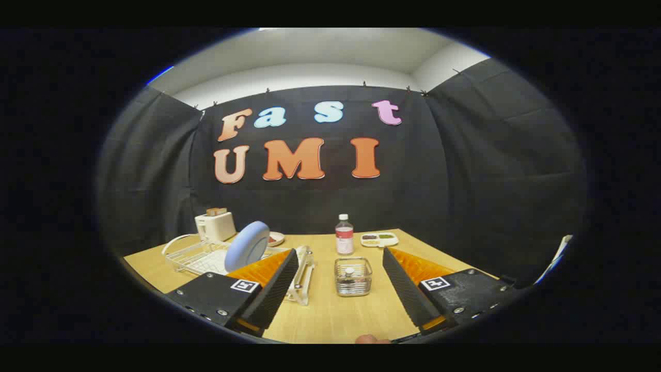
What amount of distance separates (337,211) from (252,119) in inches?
32.69

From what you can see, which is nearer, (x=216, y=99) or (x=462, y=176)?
(x=462, y=176)

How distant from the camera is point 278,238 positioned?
0.725 m

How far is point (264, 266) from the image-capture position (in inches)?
4.06

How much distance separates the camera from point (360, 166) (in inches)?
34.34

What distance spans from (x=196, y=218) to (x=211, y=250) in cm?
21.8

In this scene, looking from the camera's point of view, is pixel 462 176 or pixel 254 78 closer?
pixel 462 176

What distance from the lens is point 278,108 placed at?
88.2cm

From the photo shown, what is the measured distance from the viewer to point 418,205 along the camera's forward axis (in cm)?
86.7

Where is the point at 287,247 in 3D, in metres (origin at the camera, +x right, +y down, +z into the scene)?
(-0.195, 0.260, 0.654)

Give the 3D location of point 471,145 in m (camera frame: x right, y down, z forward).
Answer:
(0.767, -0.300, 0.677)

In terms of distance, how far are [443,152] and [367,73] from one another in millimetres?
893

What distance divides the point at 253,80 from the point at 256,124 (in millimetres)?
598

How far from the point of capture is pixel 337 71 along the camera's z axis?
3.192 ft

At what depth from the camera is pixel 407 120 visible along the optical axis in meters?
0.881

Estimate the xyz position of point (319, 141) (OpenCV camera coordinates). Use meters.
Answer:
(-0.077, -0.316, 0.874)

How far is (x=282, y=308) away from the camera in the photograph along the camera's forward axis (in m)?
0.259

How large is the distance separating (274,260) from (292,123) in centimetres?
94.2

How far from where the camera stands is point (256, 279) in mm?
84

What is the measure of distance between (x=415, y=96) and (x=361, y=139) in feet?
1.943
